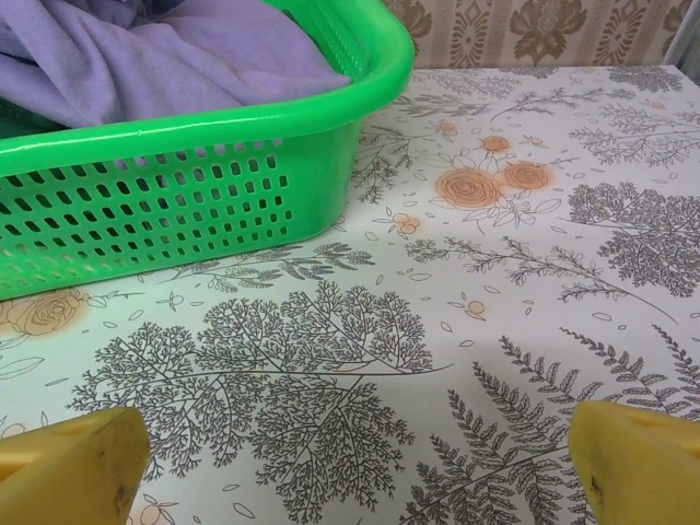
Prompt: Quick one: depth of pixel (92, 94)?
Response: About 0.164 meters.

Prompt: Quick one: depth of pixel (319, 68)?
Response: About 0.230 meters.

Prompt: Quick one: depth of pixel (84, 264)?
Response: About 0.203 meters.

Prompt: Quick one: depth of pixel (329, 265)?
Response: About 0.228 meters.

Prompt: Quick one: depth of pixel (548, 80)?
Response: About 0.361 meters.

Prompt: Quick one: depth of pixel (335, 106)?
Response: About 0.154 meters.

